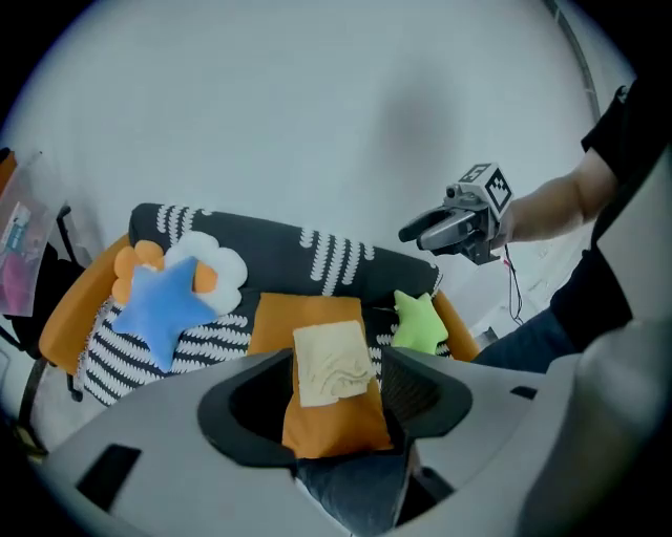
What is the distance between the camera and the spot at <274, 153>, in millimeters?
443 millimeters

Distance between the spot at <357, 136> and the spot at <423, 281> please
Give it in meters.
0.794 meters

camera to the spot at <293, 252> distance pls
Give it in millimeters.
627 millimeters

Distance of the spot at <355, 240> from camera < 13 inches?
No

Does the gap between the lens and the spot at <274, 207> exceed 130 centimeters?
No

